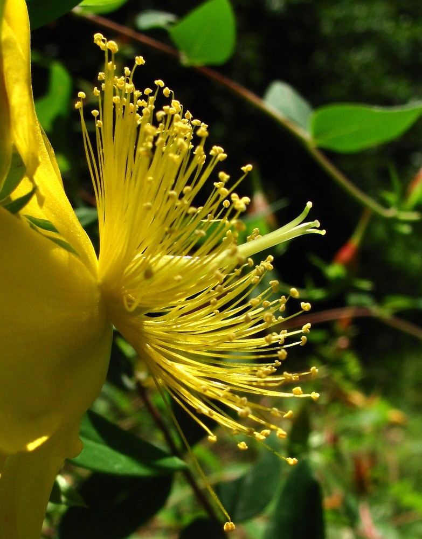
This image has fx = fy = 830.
> Report the depth value at the cluster of stamens. Measure in centimeters. Number only.
7.7
> How far does the green sepal located at [42, 223] sit from the cluster of stamens located at [186, 260]? Measure in centimeters. Number only.
1.4
> What would the cluster of stamens measure tip to tip? Measure in centimeters. Number only.
4.3
